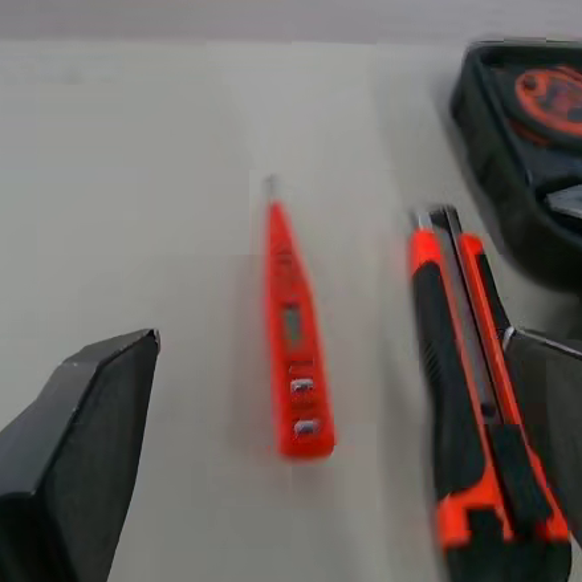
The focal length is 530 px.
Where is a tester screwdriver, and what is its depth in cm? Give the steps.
Location: (294, 348)
Edges: (267, 323), (314, 316)
Span in the image = sqrt((314 - 267)^2 + (323 - 316)^2) = 48 px
Physical span ≈ 1.5 cm
Distance = focal length * physical span / span in the image = 530 * 1.5 / 48 = 16.6 cm
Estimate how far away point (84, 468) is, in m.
0.068
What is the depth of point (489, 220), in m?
0.201
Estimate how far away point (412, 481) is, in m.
0.148
